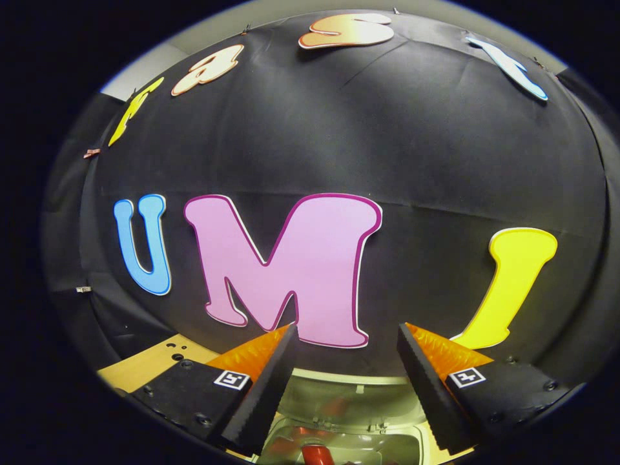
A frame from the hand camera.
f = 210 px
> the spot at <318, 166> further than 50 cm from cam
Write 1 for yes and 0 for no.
0
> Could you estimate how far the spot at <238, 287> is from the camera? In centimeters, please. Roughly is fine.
36 cm.
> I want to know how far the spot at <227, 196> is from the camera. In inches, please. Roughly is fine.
13 in.
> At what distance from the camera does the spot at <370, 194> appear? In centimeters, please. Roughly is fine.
26 cm.
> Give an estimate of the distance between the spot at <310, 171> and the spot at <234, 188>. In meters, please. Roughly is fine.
0.13 m.
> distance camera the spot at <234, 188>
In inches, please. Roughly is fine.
13 in.
